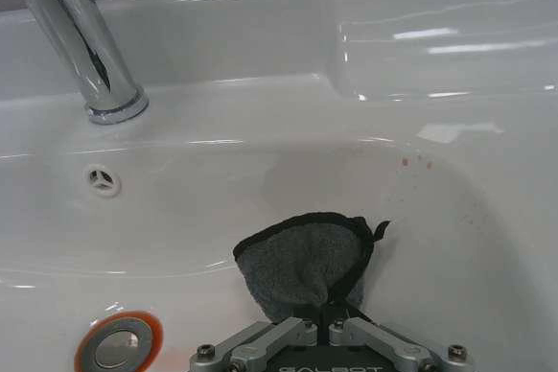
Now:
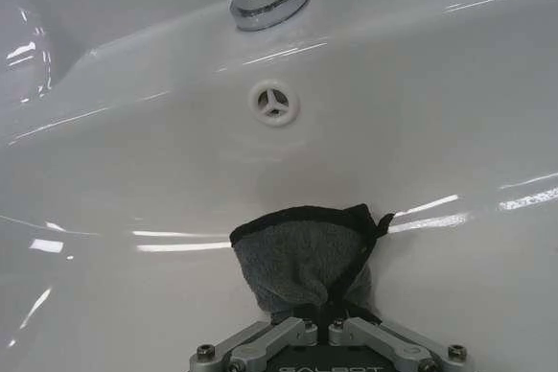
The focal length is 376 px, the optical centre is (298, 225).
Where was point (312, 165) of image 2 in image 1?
[130, 229]
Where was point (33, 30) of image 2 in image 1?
out of view
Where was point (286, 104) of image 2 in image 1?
[111, 182]
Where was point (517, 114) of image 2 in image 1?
[263, 216]
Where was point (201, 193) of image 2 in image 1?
[41, 237]
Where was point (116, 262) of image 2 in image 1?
out of view
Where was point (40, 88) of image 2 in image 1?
out of view
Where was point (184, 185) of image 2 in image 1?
[27, 229]
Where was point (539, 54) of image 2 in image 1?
[271, 182]
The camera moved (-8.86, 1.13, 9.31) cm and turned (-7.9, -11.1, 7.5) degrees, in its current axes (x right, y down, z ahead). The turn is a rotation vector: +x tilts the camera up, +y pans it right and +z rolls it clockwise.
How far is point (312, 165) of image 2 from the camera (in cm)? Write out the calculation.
Same point in image 1: (130, 229)
Lens distortion: small
Without the rotation = (130, 229) rotated by (7.9, 11.1, -7.5) degrees = (209, 194)
Shift in x = 209 - 312 = -103 px
Pixels from centre = 209 - 298 = -89 px
Depth = (focal length * move right - pixels from centre * move ahead) / shift = (376 * (-8.86) - (-89) * 9.31) / (-103) = (-3331.36 - (-828.59)) / (-103) = -2502.77 / (-103) = 24.3 cm
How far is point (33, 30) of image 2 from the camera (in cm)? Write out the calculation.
Same point in image 1: out of view, so can't triangulate
Depth ~ 28.7 cm
